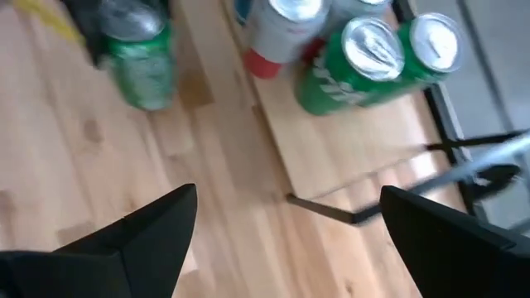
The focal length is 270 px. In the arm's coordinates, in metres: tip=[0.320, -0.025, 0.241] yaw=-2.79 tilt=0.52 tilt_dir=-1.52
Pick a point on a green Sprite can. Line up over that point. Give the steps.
Green Sprite can: pixel (135, 26)
Spot straight below the gripper: (246, 188)
Gap right in the picture ~ -0.102 m
Gap up in the picture ~ 0.129 m
Picture right, in the arm's axes = (cos(yaw), sin(yaw)) = (cos(-2.79), sin(-2.79)) = (-0.939, -0.344)
Picture up, in the arm's axes = (-sin(yaw), cos(yaw)) = (0.344, -0.939)
Move = gap right * picture right + gap up * picture up = -0.102 * (-0.939, -0.344) + 0.129 * (0.344, -0.939) = (0.140, -0.086) m
Goal = tip + move = (0.320, -0.025) + (0.140, -0.086) = (0.460, -0.111) m
Length of the move = sqrt(0.140**2 + (-0.086)**2) = 0.164 m
Lined up before moving (within 0.02 m)? 0.164 >= 0.02, so no
